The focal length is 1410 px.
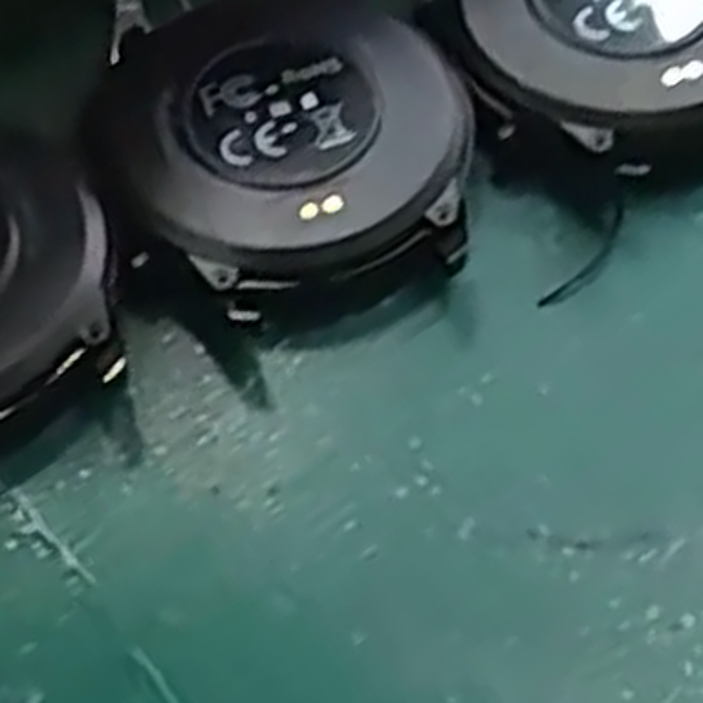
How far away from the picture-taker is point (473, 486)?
0.153 meters

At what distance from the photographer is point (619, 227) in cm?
17.1

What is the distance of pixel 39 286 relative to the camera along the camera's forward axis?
0.157m

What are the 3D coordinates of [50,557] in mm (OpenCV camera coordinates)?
(-32, 22, 150)

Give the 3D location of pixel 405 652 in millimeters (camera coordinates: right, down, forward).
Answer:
(6, 31, 145)

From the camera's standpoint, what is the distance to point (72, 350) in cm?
15.5

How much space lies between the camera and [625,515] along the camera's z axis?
15.0 centimetres

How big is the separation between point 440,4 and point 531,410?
0.057 meters

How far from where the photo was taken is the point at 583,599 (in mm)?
146

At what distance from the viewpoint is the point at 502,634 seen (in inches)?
5.68

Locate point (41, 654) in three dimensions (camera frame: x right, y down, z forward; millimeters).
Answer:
(-32, 31, 144)

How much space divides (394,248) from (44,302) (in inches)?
1.59

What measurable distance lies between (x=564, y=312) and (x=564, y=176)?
17 millimetres

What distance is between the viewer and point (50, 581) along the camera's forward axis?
0.486 feet

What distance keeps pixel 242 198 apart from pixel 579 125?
41 millimetres

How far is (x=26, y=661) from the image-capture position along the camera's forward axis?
0.143 meters

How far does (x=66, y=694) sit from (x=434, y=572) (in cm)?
4.0

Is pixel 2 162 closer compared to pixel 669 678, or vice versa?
pixel 669 678

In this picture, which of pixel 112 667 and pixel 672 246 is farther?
pixel 672 246

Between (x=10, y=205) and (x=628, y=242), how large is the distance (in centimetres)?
7.3
